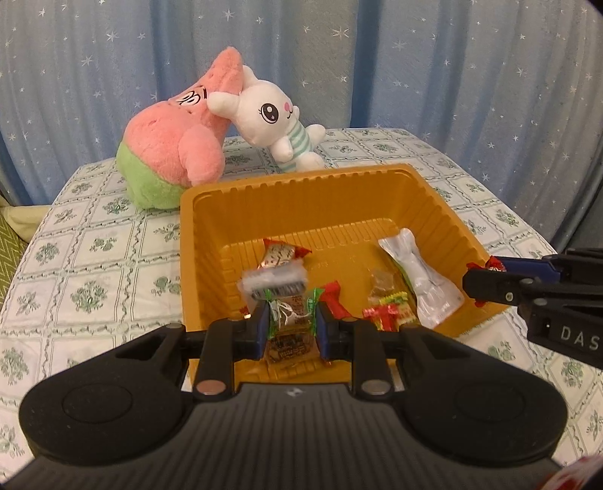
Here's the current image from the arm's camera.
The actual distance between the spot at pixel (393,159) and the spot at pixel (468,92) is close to sixteen inches.
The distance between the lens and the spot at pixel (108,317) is nine inches.
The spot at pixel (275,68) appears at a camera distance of twenty-three inches.
